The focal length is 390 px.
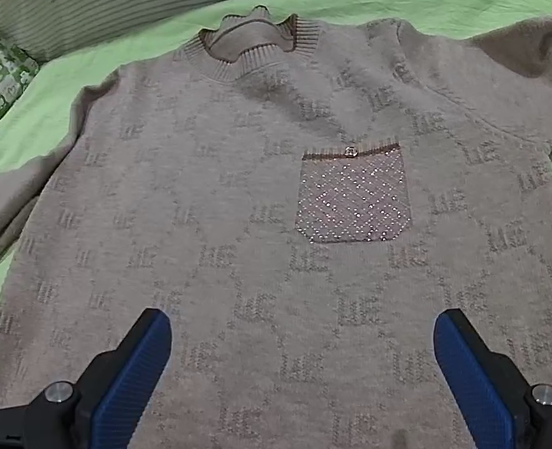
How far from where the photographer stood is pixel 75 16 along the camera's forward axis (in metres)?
0.453

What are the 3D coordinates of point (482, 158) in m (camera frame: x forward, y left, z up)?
(0.234, -0.137, 0.043)

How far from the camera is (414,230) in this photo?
228 millimetres

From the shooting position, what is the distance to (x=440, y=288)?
20.2 cm

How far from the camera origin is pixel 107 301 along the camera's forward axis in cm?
25.8

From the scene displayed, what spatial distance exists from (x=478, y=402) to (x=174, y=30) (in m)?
0.480

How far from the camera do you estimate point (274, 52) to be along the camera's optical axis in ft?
1.159

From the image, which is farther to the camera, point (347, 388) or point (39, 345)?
point (39, 345)

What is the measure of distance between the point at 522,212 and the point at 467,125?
0.082 meters

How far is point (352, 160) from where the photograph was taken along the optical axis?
10.68 inches

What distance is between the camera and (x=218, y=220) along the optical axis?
0.903ft

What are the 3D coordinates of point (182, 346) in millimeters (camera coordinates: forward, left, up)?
(226, 57, -74)

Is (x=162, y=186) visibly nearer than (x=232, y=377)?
No

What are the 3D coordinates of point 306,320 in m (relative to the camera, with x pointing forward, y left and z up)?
(0.217, -0.017, -0.054)

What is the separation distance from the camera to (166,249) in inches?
10.71

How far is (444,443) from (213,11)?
46.1cm

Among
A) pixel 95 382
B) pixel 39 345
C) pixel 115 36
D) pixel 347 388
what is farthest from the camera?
pixel 115 36

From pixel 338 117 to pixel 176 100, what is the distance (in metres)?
0.166

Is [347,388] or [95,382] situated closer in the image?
[95,382]

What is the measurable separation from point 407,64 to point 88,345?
1.081ft

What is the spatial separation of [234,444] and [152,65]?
38.7 centimetres

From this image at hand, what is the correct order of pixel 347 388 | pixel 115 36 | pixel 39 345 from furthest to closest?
pixel 115 36 > pixel 39 345 > pixel 347 388

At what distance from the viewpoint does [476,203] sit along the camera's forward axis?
0.221 meters
